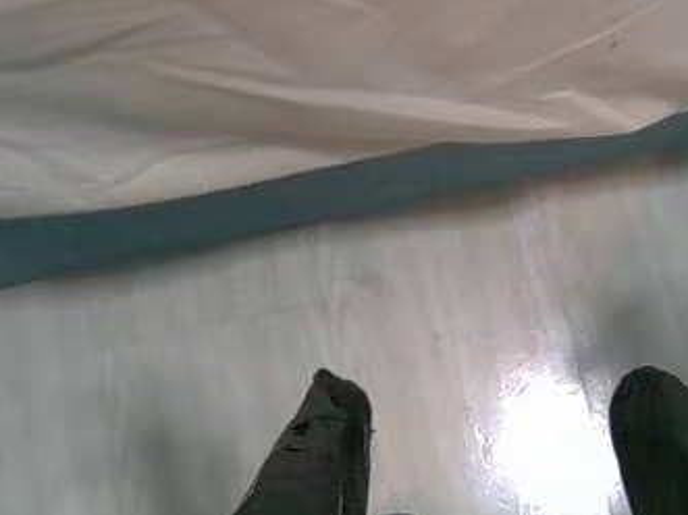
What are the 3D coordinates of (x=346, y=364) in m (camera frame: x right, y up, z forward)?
(0.002, -0.082, 0.641)

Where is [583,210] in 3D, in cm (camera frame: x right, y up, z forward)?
(18.4, 3.5, 65.0)

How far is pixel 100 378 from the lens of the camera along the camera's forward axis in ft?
2.123

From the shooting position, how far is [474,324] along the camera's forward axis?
642 millimetres

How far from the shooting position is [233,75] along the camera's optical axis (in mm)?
374

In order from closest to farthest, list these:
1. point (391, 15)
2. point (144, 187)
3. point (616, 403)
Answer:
point (616, 403)
point (391, 15)
point (144, 187)

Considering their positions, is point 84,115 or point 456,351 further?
point 456,351

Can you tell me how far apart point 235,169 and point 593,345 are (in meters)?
0.341

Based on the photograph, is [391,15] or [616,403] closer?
[616,403]

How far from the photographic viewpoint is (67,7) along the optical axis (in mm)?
325

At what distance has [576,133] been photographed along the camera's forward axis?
446 millimetres

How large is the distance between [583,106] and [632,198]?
25.0 centimetres

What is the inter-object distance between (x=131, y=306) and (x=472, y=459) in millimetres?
280

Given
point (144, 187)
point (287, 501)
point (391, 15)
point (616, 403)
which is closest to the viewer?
point (287, 501)

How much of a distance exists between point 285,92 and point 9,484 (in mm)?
419

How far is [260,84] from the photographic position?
1.251 feet

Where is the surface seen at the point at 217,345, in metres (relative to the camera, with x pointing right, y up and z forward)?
(-0.096, -0.068, 0.654)

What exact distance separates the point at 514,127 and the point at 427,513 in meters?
0.322

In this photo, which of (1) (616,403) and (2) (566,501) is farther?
(2) (566,501)

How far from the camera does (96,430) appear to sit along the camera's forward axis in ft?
2.126

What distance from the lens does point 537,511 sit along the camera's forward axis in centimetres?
61.4

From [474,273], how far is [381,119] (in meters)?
0.259

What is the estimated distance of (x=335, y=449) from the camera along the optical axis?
85 mm
